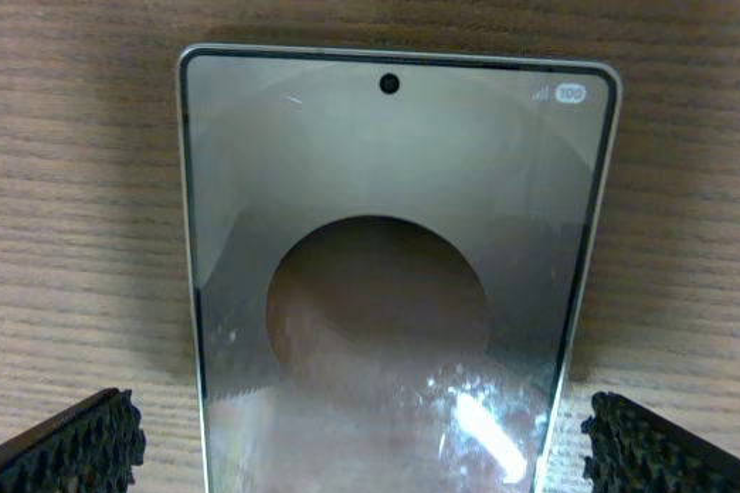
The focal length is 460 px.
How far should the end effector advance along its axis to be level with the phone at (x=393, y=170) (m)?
about 0.015 m

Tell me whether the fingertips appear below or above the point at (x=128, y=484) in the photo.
above

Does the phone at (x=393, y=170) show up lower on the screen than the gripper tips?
no

